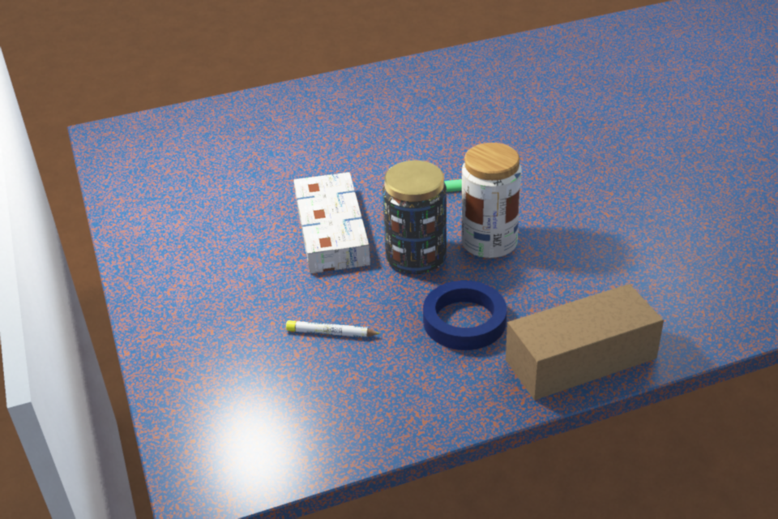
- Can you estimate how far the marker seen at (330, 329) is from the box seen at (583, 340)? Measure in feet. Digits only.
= 1.1
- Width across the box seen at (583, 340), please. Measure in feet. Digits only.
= 0.3
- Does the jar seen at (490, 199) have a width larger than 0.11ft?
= yes
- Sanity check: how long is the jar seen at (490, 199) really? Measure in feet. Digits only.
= 0.5
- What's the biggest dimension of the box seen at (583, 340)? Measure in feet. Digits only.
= 0.6
